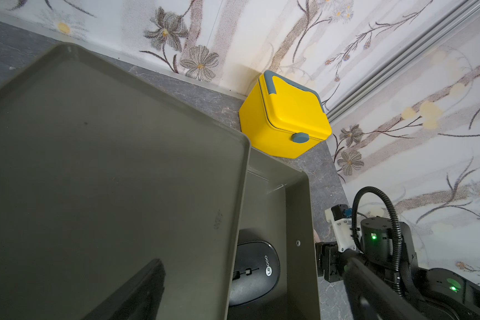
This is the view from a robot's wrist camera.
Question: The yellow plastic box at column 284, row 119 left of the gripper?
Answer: No.

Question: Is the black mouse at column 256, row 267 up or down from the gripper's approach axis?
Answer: Down.

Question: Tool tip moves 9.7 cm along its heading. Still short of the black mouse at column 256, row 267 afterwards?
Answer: No.

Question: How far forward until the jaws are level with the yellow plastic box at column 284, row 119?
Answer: 35.9 cm.

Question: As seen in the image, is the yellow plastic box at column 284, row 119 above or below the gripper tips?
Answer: Above.

